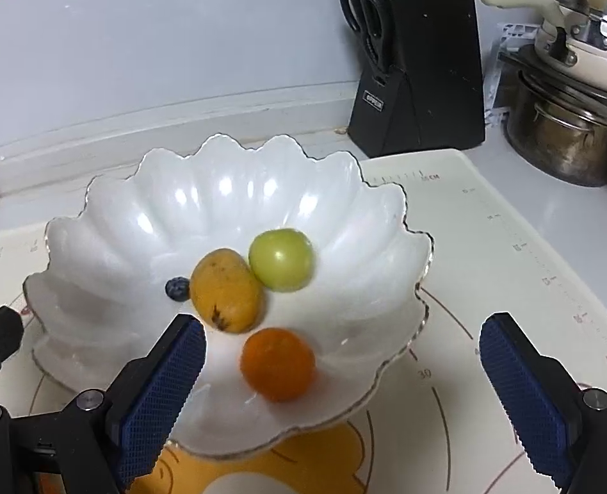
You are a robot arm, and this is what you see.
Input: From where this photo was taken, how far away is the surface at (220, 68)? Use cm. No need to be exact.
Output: 43 cm
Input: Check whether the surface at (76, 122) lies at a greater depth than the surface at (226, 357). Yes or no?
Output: yes
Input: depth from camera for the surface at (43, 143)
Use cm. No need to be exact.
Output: 41 cm
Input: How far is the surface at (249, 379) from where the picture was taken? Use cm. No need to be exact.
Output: 23 cm
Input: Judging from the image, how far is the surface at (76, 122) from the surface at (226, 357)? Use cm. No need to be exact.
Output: 35 cm
